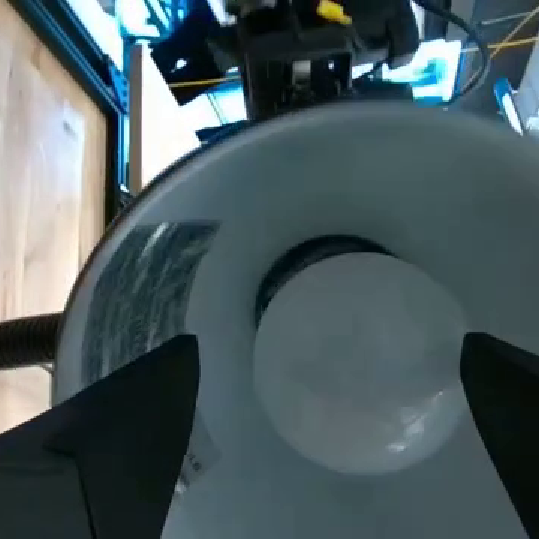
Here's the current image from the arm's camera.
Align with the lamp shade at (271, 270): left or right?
left
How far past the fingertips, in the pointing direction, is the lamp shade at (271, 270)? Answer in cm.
4.9 centimeters
